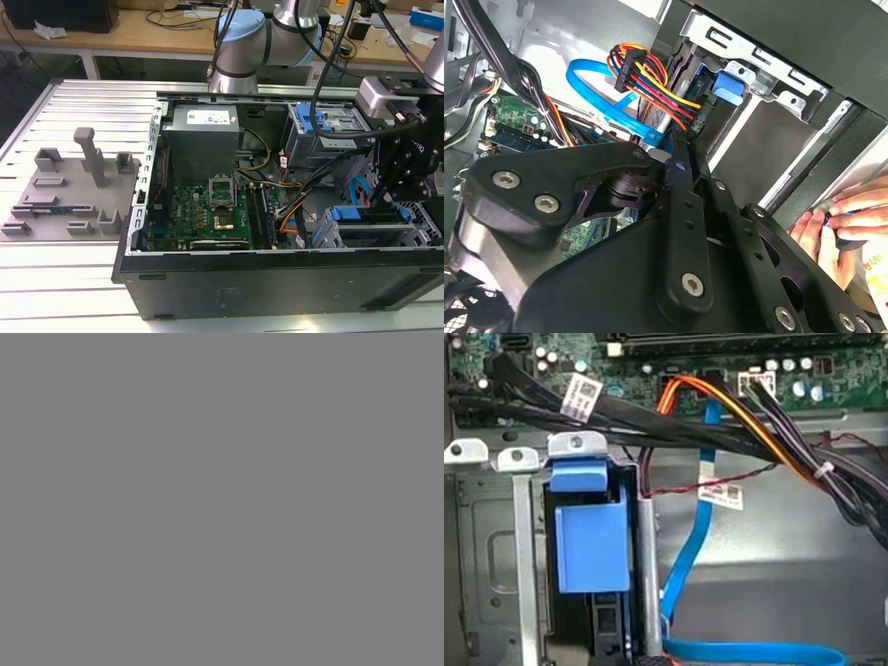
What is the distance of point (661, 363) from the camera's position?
0.299 meters

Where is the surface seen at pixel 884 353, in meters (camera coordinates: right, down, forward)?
(0.115, -0.078, 0.312)

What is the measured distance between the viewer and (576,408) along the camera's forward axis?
235 millimetres

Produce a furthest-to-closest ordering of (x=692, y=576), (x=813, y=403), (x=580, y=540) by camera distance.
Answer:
1. (x=692, y=576)
2. (x=813, y=403)
3. (x=580, y=540)

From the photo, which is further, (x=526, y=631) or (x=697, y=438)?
(x=697, y=438)

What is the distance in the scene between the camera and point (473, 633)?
0.315 meters

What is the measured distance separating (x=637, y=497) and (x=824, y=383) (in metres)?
0.172

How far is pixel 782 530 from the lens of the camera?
334mm

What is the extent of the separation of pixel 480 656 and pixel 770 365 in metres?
0.227

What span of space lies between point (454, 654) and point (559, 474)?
0.172 m

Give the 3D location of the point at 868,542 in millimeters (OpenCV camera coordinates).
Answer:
(114, 24, 339)

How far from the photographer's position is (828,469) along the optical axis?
0.258m

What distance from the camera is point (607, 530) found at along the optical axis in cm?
16.7

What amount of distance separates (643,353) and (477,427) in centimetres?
9.9

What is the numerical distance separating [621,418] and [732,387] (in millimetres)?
75

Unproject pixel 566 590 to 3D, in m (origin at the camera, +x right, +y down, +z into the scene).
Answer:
(-0.029, 0.027, 0.166)

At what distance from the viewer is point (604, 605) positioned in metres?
0.173

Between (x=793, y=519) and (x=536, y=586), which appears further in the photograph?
(x=793, y=519)

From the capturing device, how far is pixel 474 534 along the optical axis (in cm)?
31.4

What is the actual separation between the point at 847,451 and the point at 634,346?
13.1cm

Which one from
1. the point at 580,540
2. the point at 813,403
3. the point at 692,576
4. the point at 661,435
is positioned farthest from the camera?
the point at 692,576

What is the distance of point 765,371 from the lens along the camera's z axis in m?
0.299

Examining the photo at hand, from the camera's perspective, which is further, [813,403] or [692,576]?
[692,576]
